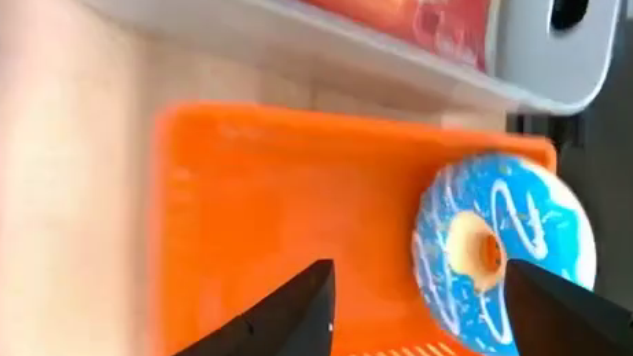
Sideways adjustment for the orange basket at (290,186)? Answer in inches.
Left by 1.9 in.
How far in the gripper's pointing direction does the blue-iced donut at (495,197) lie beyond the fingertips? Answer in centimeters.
Roughly 6.0 cm.
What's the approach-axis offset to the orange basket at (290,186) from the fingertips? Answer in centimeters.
Roughly 8.7 cm.
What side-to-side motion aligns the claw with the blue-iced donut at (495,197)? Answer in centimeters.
Right by 3.3 cm.
